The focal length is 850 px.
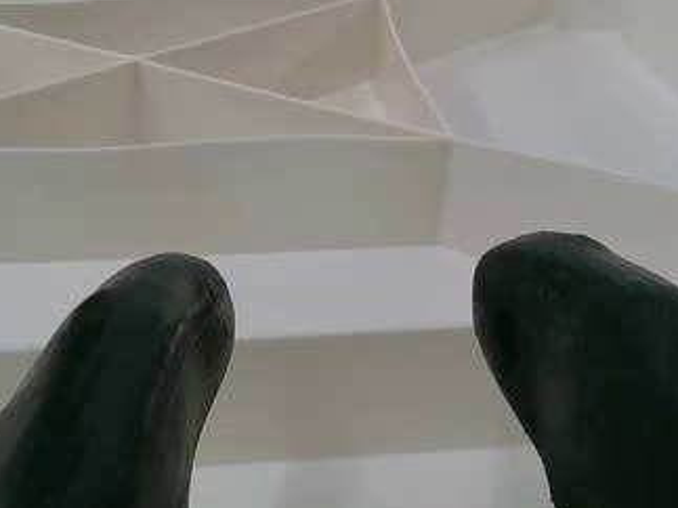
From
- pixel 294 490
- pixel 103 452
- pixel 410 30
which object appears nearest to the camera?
pixel 103 452

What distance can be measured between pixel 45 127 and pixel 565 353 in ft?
0.56

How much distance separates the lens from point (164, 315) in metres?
0.08

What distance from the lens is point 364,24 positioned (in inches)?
10.43

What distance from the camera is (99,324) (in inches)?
2.94

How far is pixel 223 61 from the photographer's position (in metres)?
0.24

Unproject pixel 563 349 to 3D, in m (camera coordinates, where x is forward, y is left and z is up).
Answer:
(0.082, -0.021, -0.009)

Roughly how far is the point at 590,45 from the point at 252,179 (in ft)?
0.56

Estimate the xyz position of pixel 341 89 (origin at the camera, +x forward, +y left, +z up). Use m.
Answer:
(0.269, 0.000, 0.053)

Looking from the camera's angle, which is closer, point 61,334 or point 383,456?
point 61,334

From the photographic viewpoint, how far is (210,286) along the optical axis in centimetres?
9.3

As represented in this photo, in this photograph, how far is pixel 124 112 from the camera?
0.23m

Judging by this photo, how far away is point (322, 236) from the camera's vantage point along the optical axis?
20.3cm

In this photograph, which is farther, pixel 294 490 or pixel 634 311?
pixel 294 490

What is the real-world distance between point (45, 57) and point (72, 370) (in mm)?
188

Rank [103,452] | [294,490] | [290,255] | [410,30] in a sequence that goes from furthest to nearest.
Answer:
[410,30] > [290,255] > [294,490] > [103,452]

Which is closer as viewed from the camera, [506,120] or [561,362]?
[561,362]

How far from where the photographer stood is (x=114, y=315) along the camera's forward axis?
0.08 m

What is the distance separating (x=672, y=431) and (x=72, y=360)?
0.05 metres

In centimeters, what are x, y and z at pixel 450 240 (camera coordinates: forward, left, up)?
(20.2, -2.6, 0.3)

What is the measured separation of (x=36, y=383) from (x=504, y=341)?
50 mm

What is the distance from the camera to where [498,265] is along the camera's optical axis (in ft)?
0.32

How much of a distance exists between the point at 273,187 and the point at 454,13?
0.413ft
